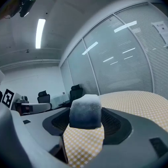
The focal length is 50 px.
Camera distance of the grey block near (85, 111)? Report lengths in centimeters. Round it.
roughly 8 centimeters
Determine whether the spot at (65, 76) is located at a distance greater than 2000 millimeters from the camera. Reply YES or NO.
YES
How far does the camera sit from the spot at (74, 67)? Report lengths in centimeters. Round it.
roughly 168 centimeters
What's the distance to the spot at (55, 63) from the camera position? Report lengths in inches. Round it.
roughly 108 inches
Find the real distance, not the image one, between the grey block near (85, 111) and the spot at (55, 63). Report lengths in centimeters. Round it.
roughly 348 centimeters
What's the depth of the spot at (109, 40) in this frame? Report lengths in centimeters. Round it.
roughly 72 centimeters
